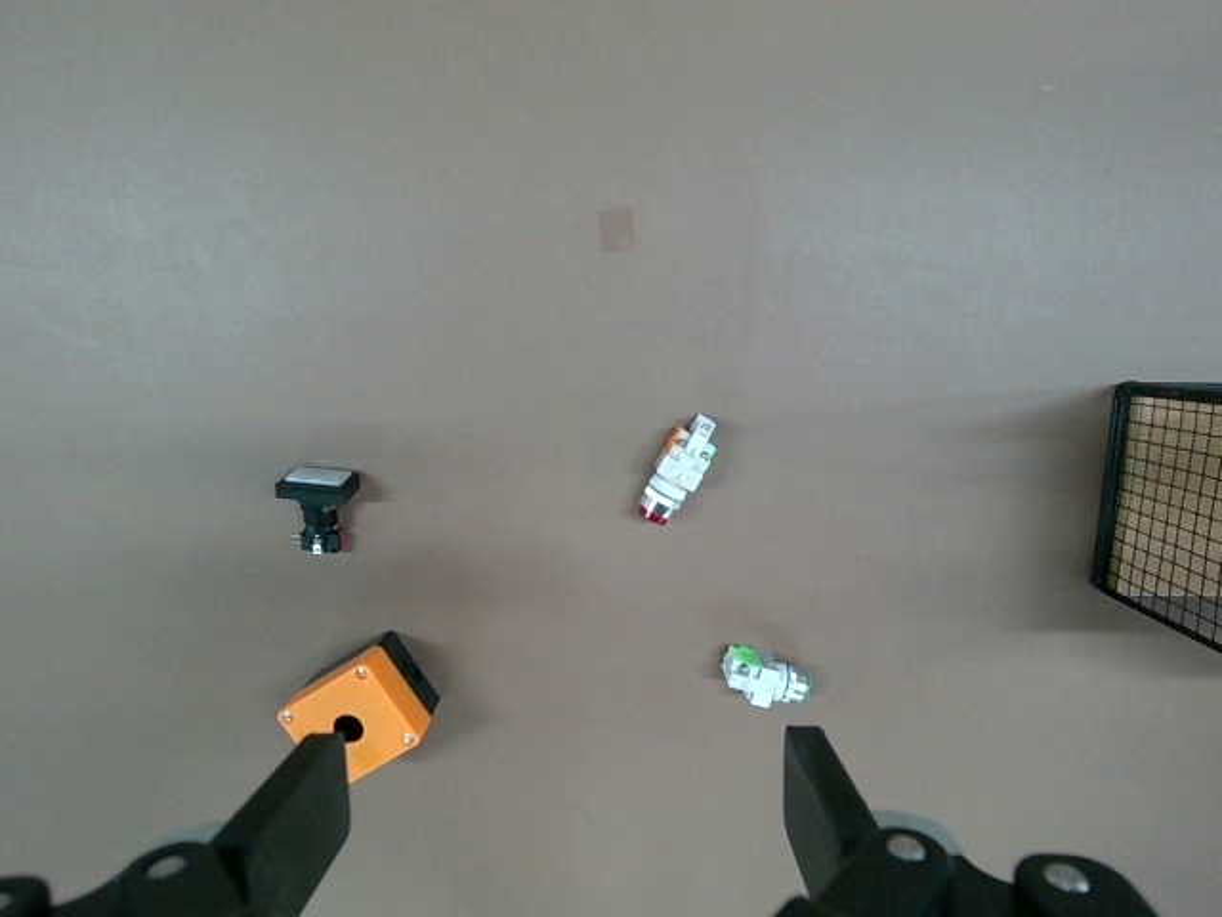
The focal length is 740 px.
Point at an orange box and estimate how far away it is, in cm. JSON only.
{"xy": [375, 698], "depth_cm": 51.2}
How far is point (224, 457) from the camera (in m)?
0.549
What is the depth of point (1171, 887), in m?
0.607
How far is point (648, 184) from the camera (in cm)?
51.2
